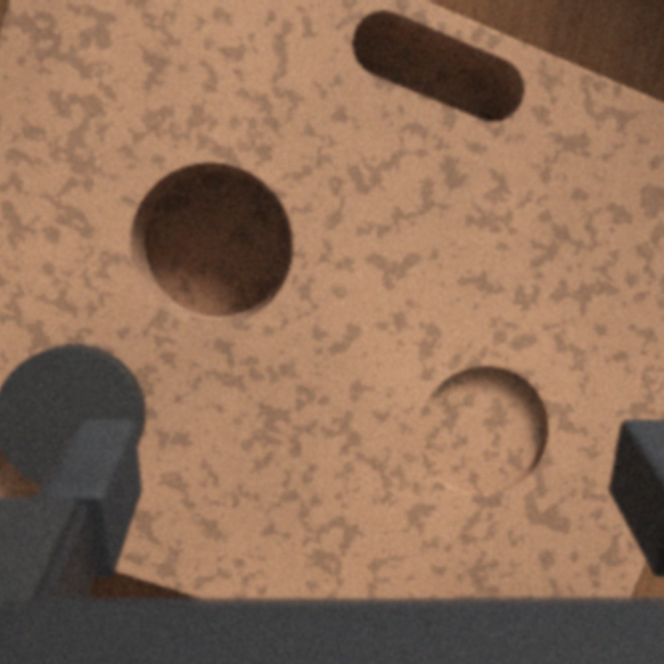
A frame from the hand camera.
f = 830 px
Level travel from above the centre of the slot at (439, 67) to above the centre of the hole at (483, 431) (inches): 3.6
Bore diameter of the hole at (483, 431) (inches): 1.4
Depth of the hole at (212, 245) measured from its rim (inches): 1.1
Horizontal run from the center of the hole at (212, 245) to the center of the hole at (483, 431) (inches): 3.3
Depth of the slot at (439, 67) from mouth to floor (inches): 0.9
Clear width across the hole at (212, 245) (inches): 1.6
